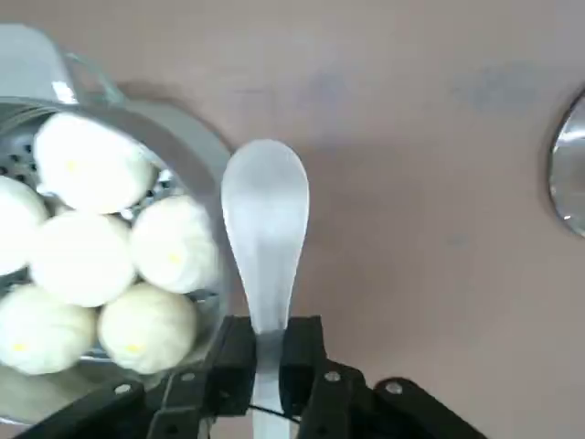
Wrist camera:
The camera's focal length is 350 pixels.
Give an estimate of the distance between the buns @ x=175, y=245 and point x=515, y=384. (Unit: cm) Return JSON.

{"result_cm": 57.6}

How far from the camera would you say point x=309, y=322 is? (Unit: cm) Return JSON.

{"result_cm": 13.6}

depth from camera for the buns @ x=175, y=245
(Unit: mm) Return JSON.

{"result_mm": 258}

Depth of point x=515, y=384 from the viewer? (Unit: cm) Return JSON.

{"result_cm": 55.2}

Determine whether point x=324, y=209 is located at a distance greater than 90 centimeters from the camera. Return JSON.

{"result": false}

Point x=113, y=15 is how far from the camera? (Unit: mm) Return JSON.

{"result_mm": 365}

